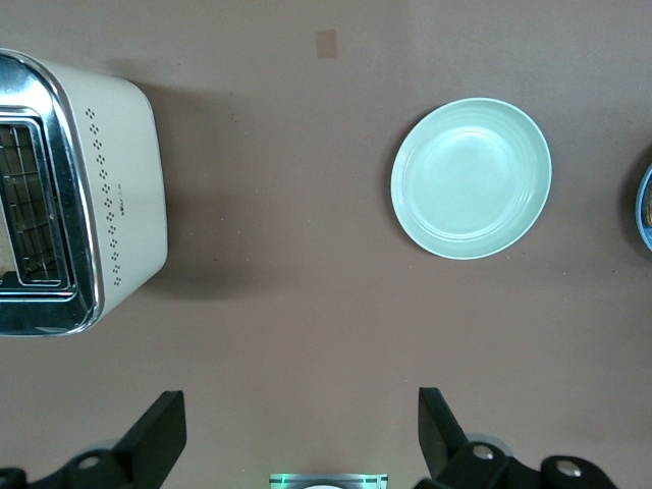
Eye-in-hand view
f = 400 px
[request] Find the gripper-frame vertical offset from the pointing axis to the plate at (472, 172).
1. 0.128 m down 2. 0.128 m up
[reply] 2
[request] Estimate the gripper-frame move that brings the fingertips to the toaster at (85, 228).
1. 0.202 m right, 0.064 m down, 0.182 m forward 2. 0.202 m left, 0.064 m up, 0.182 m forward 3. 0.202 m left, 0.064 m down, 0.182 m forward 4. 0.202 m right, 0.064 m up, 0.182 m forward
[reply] 2
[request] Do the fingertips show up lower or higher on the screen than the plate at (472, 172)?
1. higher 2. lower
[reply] 2
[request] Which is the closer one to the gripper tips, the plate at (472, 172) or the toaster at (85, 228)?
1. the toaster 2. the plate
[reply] 1
